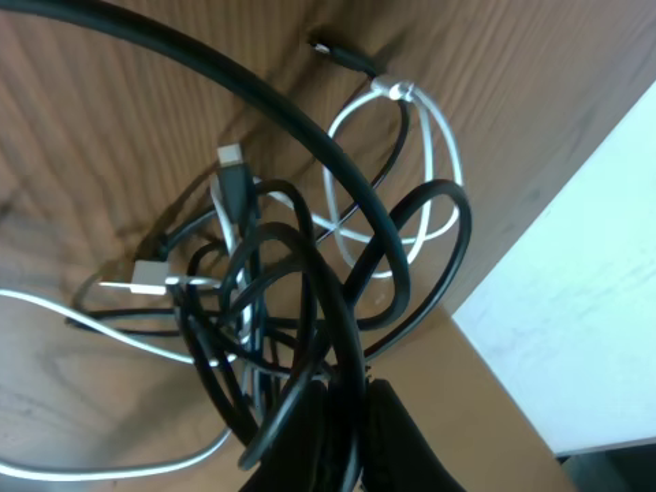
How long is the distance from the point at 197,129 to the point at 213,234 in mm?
77

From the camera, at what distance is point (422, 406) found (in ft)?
3.17

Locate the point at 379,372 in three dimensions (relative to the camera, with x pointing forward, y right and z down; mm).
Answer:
(999, 116, 286)

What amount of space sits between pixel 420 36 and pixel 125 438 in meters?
0.46

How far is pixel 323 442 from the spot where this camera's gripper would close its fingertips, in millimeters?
21

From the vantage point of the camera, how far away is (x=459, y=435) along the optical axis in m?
0.94

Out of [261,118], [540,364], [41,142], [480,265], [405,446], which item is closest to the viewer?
[405,446]

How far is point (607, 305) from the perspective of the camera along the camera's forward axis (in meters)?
0.64

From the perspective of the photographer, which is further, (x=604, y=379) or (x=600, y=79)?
(x=604, y=379)

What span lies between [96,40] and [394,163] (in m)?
0.19

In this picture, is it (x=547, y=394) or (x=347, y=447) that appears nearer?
(x=347, y=447)

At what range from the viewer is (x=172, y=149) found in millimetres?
180

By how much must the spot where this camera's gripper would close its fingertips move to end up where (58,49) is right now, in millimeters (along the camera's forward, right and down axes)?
(32, -79, -89)

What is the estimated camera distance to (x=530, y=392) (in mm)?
915

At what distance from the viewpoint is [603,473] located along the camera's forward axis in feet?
2.74

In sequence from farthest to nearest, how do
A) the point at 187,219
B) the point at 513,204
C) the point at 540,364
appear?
1. the point at 540,364
2. the point at 513,204
3. the point at 187,219

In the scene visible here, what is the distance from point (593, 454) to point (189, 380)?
32.10 inches

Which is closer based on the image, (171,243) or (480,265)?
(171,243)

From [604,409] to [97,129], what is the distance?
2.875ft

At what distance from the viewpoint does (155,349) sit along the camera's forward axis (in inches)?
11.36

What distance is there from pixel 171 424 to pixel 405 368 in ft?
2.02

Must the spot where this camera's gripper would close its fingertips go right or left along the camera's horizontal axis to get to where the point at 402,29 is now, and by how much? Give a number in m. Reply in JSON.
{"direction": "right", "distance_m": 0.029}

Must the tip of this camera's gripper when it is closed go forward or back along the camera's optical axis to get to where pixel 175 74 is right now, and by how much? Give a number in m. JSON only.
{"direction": "forward", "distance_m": 0.058}

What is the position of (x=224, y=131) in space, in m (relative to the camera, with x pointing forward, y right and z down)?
(0.187, -0.043, -0.048)

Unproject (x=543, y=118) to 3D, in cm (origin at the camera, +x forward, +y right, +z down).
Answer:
(35.9, 17.9, -10.6)

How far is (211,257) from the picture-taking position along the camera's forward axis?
25.4 cm

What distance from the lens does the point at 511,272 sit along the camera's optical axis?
79.5 cm
